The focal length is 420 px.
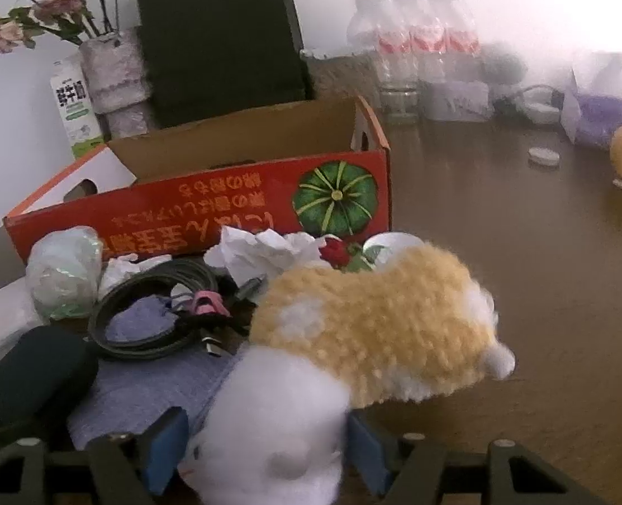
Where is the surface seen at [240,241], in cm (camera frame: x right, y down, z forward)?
(-4.6, -0.7, 26.9)

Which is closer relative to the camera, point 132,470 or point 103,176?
point 132,470

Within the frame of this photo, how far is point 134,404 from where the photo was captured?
188 millimetres

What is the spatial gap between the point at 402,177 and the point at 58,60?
31.51 inches

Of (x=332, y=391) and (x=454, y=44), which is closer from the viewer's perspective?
(x=332, y=391)

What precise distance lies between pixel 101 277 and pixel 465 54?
0.661 meters

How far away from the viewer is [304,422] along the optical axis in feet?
0.385

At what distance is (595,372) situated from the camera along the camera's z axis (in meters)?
0.181

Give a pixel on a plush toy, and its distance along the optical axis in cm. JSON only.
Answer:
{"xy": [372, 323], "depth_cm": 13.4}

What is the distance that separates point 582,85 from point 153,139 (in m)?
0.602

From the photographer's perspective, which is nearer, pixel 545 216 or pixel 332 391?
pixel 332 391

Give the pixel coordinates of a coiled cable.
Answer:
[151,317]

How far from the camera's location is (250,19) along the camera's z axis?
585mm

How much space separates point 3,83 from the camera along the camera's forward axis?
2.478 feet

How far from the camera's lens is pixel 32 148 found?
33.34 inches

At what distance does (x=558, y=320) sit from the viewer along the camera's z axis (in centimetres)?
21.8

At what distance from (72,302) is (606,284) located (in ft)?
1.246

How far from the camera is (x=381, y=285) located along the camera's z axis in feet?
0.456

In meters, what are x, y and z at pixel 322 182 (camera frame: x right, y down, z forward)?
(0.008, -0.047, 0.279)
